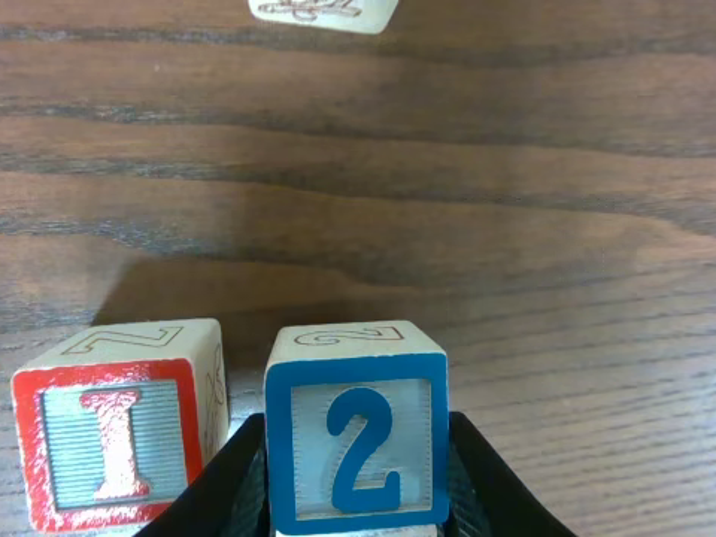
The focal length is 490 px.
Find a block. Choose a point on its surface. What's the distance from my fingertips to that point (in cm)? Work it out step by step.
Where the fingertips would meet: pixel (349, 440), depth ≈ 9.5 cm
Block: pixel (355, 375), depth ≈ 7.8 cm
Ahead = object depth − fingertip depth = 7.8 − 9.5 = -1.7 cm
Right of the fingertips ≈ 0.1 cm
Down from the fingertips ≈ -1.7 cm
Straight-line distance = √(ahead² + right² + down²) = √((-1.7)² + 0.1² + (-1.7)²) = 2.4 cm
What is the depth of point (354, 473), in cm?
7.7
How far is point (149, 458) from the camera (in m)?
0.084
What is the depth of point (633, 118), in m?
0.118
